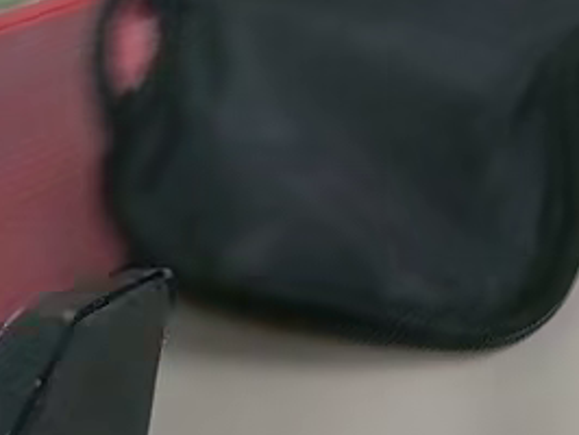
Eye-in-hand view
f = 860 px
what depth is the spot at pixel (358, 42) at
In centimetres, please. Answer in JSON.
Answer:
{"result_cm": 25.6}
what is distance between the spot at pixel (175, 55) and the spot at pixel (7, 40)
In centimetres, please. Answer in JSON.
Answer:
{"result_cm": 5.3}
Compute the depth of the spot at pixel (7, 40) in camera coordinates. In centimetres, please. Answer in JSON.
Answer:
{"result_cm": 26.5}
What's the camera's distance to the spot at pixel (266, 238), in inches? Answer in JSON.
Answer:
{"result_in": 8.1}
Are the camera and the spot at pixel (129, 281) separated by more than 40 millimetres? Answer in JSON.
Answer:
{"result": true}
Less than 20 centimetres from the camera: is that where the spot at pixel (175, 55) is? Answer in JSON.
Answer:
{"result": false}
